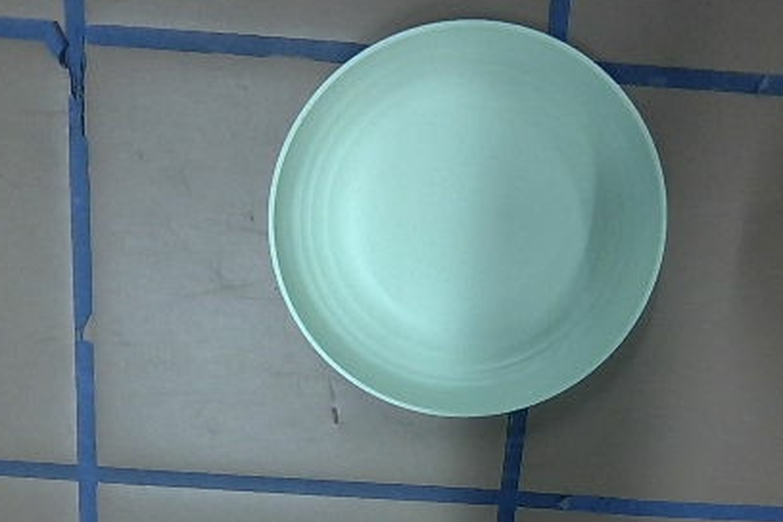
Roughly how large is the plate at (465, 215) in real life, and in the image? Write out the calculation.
Actual span ≈ 19.9 cm
Edge pixels: (267, 218), (666, 218)
Span in pixels = 666 − 267 = 399 px
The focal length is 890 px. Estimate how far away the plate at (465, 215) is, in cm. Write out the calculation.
Distance = focal length × actual span ÷ span in pixels = 890 × 19.9 ÷ 399 = 44.4 cm
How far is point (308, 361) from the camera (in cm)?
49.2
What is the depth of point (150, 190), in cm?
46.5
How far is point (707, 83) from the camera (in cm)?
45.3
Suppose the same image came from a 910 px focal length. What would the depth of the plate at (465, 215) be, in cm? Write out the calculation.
Distance = focal length × actual span ÷ span in pixels = 910 × 19.9 ÷ 399 = 45.4 cm
